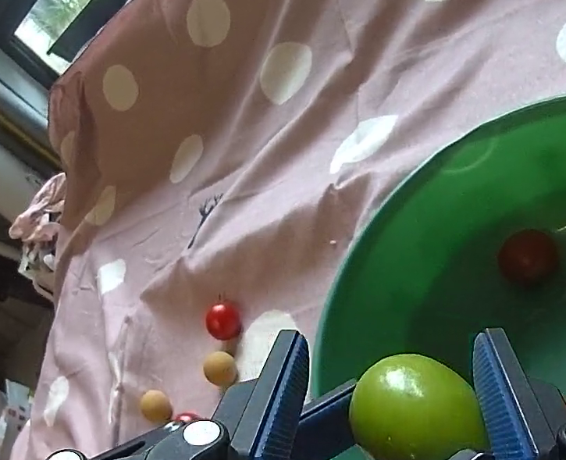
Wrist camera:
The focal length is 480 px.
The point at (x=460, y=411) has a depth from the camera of 10.2 cm.
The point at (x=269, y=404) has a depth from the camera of 9.1 cm.
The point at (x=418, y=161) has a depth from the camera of 30.1 cm.
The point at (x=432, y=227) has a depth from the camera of 22.6 cm.
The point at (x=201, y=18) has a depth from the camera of 57.3 cm.
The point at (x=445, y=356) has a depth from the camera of 22.7 cm.
